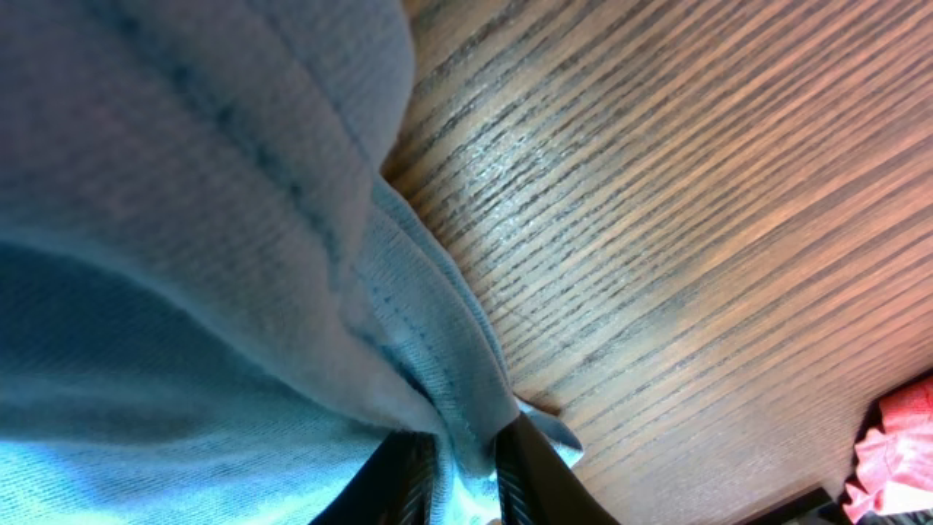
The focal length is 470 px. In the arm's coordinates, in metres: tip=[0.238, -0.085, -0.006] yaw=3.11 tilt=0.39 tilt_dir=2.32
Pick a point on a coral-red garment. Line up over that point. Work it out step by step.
Coral-red garment: at (892, 490)
Where the gripper would land: (461, 434)
Gap right in the image ≈ 0.215 m
Gap up in the image ≈ -0.143 m
Image right, in the arm's axes = (cos(yaw), sin(yaw)) = (cos(3.11), sin(3.11)) = (-1.000, 0.032)
Image up, in the arm's axes = (-sin(yaw), cos(yaw)) = (-0.032, -1.000)
Move = gap right × image right + gap up × image up = 0.215 × (-1.000, 0.032) + (-0.143) × (-0.032, -1.000) = (-0.210, 0.150) m
Target = tip + move = (0.238, -0.085) + (-0.210, 0.150) = (0.028, 0.065) m
Distance to move = √((-0.210)² + 0.150²) = 0.258 m
Already lined up (within 0.02 m)? 0.258 ≥ 0.02, so no
